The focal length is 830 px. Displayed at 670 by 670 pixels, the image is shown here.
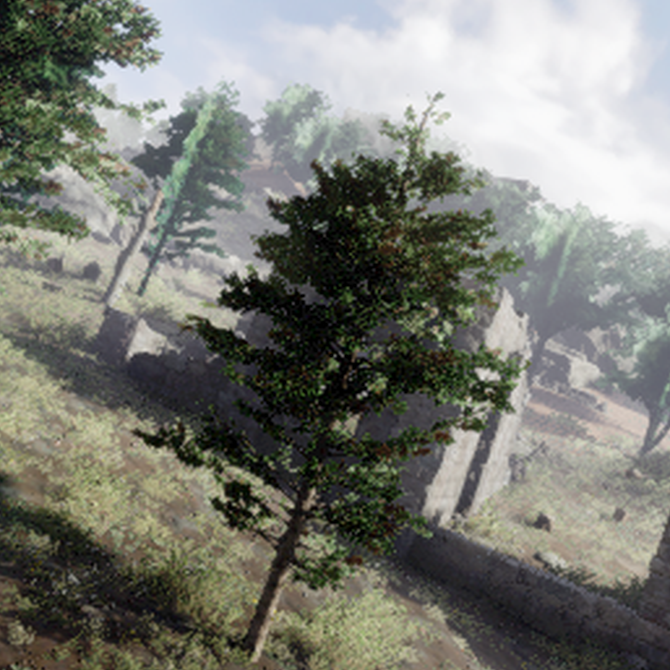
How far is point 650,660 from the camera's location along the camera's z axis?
1895 centimetres

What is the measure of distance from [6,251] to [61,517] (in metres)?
28.0

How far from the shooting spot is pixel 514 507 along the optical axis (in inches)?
1190

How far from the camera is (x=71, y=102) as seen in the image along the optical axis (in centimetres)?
1839

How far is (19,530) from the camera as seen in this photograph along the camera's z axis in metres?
12.1

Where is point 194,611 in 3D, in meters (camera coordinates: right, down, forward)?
(-2.12, 3.98, 12.14)

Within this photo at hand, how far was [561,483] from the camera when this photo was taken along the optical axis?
35073 mm

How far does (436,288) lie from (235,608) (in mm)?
5801

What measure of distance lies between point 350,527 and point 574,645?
10963 mm

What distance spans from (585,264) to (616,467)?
23190 millimetres

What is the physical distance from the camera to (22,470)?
1431 centimetres

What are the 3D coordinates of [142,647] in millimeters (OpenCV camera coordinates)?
(-2592, 4074, 10873)

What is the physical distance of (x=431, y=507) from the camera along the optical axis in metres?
21.1

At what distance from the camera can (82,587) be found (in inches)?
443

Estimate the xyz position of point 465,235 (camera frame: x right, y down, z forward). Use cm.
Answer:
(176, -145, 1230)

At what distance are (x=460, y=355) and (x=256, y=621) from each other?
4.64m

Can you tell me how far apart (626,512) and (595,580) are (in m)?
7.71

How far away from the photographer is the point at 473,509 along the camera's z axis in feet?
83.9
